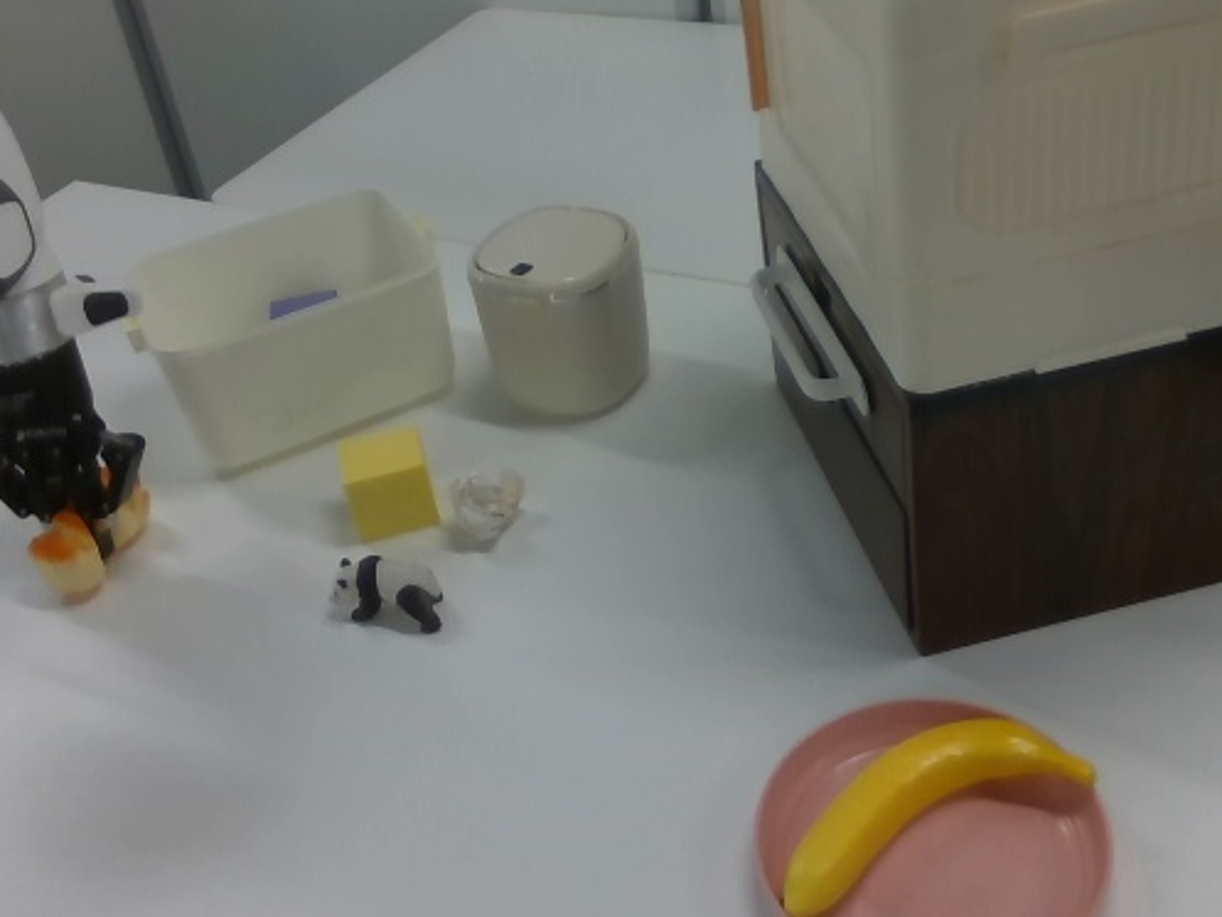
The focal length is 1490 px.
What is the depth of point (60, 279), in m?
1.083
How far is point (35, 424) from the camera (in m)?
1.083
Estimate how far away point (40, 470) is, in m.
1.127
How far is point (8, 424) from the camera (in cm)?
108.2
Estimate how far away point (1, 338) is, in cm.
105.0
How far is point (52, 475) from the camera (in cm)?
112.7
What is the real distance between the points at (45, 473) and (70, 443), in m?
0.036
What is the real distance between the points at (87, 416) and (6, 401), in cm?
5.9
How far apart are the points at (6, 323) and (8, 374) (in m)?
0.044
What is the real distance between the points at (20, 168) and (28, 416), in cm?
17.9
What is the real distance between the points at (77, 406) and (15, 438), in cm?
5.9
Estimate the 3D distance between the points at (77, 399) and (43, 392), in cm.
2.9
